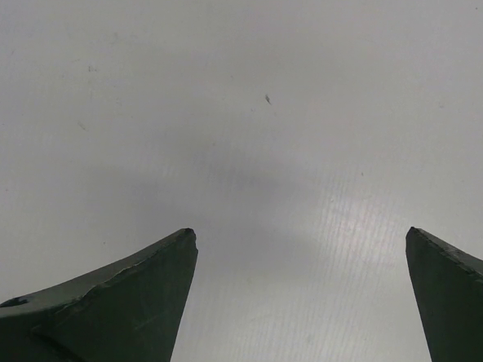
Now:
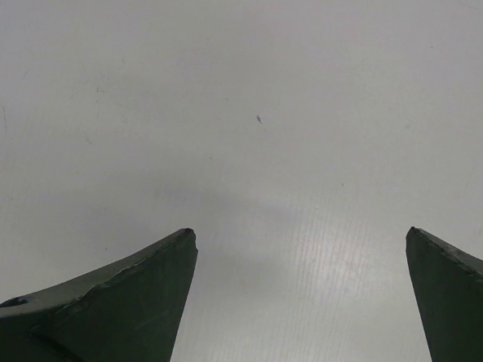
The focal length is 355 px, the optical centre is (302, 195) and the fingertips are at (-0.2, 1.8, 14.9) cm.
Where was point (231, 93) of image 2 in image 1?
[236, 70]
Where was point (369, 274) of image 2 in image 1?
[388, 275]
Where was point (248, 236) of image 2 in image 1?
[258, 229]
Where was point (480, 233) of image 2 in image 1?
out of view
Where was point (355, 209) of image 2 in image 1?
[376, 202]
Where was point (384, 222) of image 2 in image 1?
[409, 216]
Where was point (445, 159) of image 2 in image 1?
out of view
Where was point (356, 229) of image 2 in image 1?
[377, 225]
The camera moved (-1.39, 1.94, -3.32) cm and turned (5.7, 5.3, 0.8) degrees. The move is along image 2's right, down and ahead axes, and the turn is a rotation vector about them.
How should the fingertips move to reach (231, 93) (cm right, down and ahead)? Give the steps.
Match in image 1: (236, 70)
Lens distortion: small
Corrected for the turn = (236, 70) rotated by (-5.7, -5.3, -0.8) degrees = (202, 107)
Shift in x = 202 - 231 = -29 px
Pixels from centre = 202 - 302 = -100 px
Depth = (focal length * move right - pixels from centre * move ahead) / shift = (355 * (-1.39) - (-100) * (-3.32)) / (-29) = (-493.45 - 332) / (-29) = -825.45 / (-29) = 28.5 cm
Right of the camera = (x - centre x) * depth / focal length = (231 - 302) * 28.5 / 355 = -5.7 cm
Down from the camera = (y - centre y) * depth / focal length = (93 - 195) * 28.5 / 355 = -8.2 cm
Offset = (right, down, depth) - fingertips = (-5.7, -8.2, 28.5) - (-0.2, 1.8, 14.9) = (-5.5, -10.0, 13.6) cm
Between the fingers? no
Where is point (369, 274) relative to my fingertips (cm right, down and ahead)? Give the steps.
Match in image 1: (388, 275)
Lens distortion: small
Corrected for the turn = (388, 275) rotated by (-5.7, -5.3, -0.8) degrees = (357, 310)
Shift in y = 310 - 274 = 36 px
Pixels from centre = 310 - 195 = 115 px
Depth = (focal length * move down - pixels from centre * move ahead) / shift = (355 * 1.94 - 115 * (-3.32)) / 36 = (688.7 - (-381.8)) / 36 = 1070.5 / 36 = 29.7 cm
Right of the camera = (x - centre x) * depth / focal length = (369 - 302) * 29.7 / 355 = 5.6 cm
Down from the camera = (y - centre y) * depth / focal length = (274 - 195) * 29.7 / 355 = 6.6 cm
Offset = (right, down, depth) - fingertips = (5.6, 6.6, 29.7) - (-0.2, 1.8, 14.9) = (5.8, 4.8, 14.8) cm
Between the fingers? no
